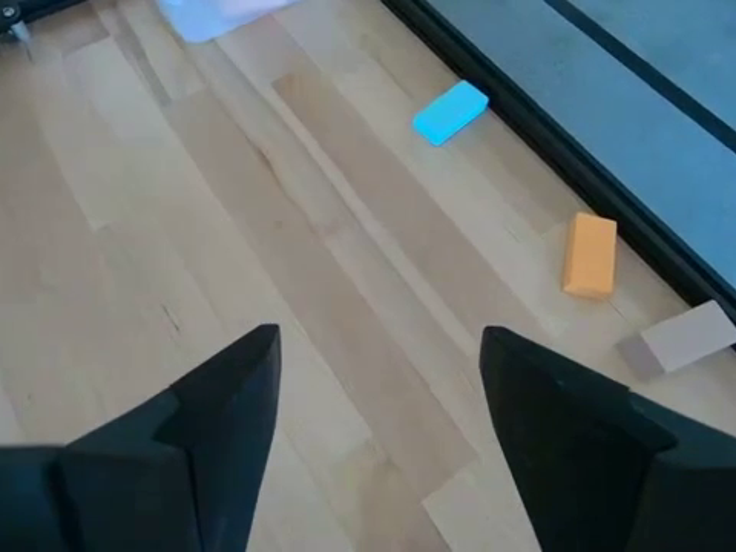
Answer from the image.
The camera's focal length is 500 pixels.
Measured from the camera, the farther of the teal block at pixel column 451, row 112 and the orange block at pixel column 589, row 252 is the teal block.
The longest side of the pale wood block at pixel column 683, row 338 is approximately 6.9 centimeters.
The physical width of the pale wood block at pixel column 683, row 338 comes out to 3.0 centimeters.
From where the picture was taken, the pale wood block at pixel column 683, row 338 is about 31.8 centimeters away.
The true width of the teal block at pixel column 451, row 112 is 3.3 centimeters.
